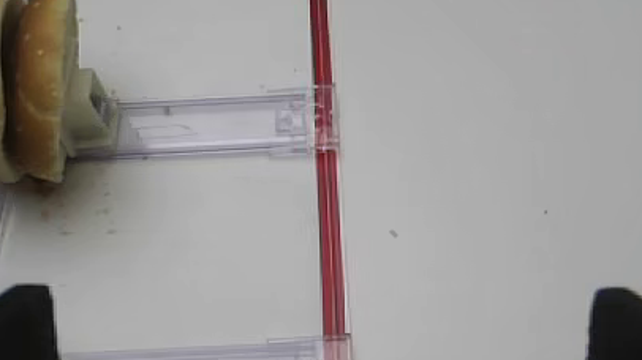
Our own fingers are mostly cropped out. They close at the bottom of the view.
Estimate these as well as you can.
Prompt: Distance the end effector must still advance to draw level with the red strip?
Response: 8.5 inches

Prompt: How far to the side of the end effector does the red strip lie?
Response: Right 0.2 inches

